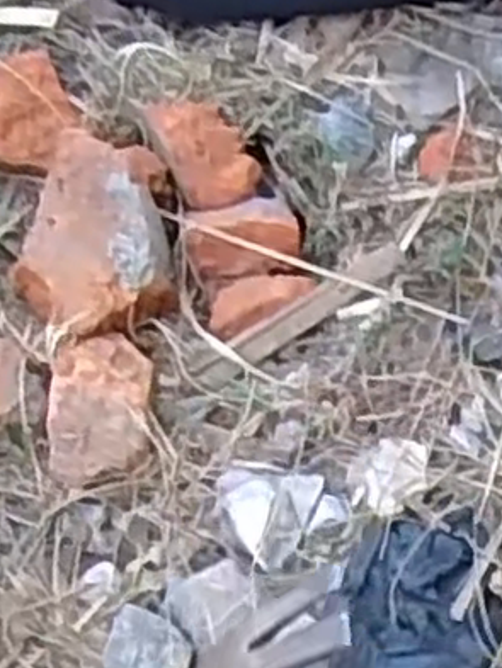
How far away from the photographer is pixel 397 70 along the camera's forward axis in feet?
1.609

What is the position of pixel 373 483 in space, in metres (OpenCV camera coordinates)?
(0.043, 0.053, 0.406)

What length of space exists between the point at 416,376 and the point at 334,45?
15.6cm

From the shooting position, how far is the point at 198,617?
0.388m

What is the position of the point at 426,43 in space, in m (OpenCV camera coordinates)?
(0.072, -0.117, 0.495)

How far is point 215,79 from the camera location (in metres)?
0.492

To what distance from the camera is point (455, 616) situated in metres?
0.380

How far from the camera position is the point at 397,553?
1.291 feet

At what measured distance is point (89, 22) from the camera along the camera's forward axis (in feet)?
1.700

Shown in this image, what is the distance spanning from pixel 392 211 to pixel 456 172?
3.0 cm

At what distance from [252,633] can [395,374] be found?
168mm

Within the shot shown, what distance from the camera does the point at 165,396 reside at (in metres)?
0.439

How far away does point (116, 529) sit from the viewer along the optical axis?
1.360 feet

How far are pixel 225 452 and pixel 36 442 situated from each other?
0.068 m

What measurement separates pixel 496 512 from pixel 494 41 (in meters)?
0.201

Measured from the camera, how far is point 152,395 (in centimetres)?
43.2

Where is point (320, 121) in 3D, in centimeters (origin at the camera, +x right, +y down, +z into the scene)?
(2.8, -8.3, 47.7)
